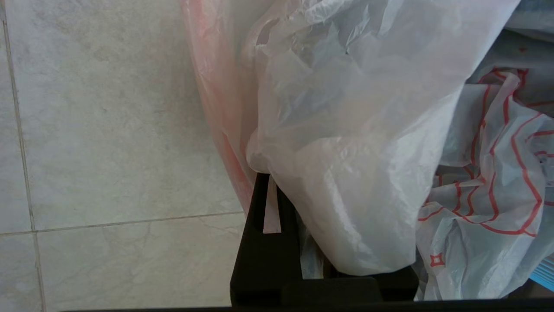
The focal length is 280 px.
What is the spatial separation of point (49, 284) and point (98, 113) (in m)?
0.21

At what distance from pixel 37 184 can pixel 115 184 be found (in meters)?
0.07

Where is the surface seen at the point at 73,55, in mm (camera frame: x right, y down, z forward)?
(-204, -104, 280)

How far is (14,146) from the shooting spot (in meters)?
0.28

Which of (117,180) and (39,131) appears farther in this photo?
(117,180)

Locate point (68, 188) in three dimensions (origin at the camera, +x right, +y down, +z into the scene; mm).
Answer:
(-232, 33, 310)

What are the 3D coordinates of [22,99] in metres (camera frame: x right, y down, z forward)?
(-0.248, -0.058, 0.273)

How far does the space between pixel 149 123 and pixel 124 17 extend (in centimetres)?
11.1

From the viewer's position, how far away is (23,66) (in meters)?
0.27

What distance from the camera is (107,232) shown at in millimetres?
340

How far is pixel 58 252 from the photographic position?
325mm

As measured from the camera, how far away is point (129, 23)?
0.29 meters

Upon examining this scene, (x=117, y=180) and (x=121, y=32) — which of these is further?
(x=117, y=180)

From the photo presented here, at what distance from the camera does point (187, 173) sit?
359 mm

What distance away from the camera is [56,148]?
296 mm

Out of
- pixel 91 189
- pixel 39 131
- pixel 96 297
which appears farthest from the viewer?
pixel 96 297

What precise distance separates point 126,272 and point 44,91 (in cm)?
23.5

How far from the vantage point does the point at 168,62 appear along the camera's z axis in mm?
316

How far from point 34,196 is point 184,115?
18.0 centimetres

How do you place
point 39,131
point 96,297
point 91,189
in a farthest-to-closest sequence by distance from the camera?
point 96,297
point 91,189
point 39,131

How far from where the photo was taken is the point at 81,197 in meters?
0.32

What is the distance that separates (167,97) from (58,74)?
104mm
